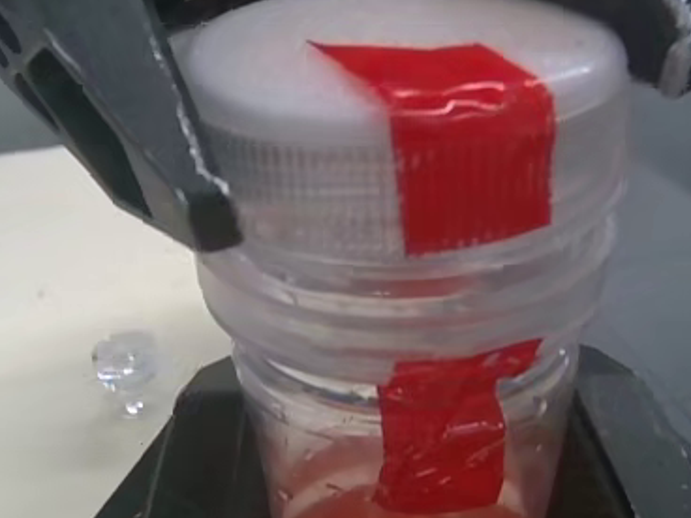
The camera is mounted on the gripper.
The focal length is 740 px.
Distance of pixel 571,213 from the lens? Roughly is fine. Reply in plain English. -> 2 in from the camera.
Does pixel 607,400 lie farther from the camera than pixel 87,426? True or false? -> false
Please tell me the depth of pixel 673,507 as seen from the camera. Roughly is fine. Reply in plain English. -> 2 in from the camera.
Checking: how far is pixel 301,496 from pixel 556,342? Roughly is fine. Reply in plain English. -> Around 1 in, point to point.
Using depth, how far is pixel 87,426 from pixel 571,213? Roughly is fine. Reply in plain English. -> ~12 in
